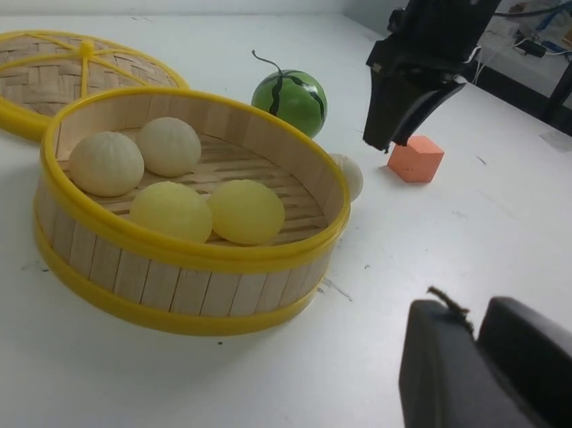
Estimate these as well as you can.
(1) Measure the width of the round bamboo steamer basket at pixel (212, 289) from the image. Answer in centimeters.
Solution: 19.6 cm
(2) Based on this photo, what's the distance between the round bamboo steamer basket at pixel (212, 289) and the green striped watermelon ball at pixel (288, 94), in centimeters?
Solution: 27.4 cm
(3) How far off is the round bamboo steamer basket at pixel (212, 289) from whoever took this picture, in centimeters?
Solution: 36.7 cm
